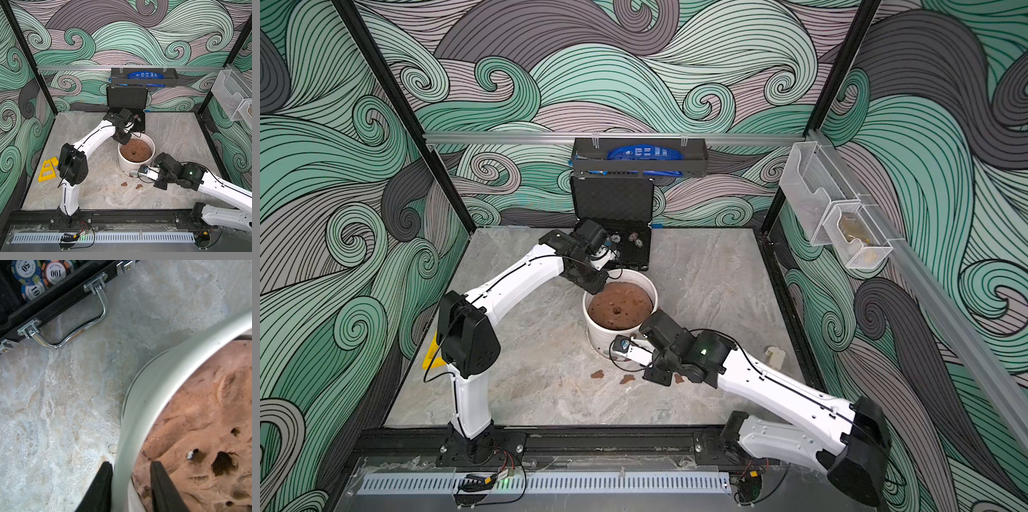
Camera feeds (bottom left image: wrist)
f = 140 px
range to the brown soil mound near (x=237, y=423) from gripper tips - 90 mm.
